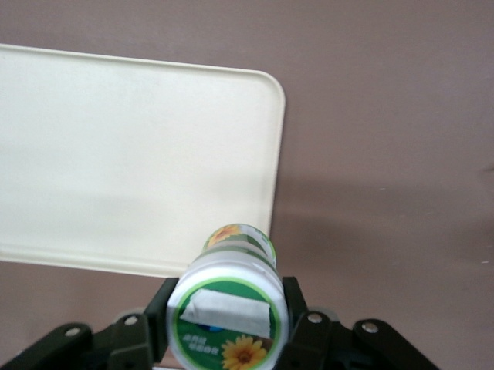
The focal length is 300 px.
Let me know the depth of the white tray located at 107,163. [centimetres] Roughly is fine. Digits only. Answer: 37
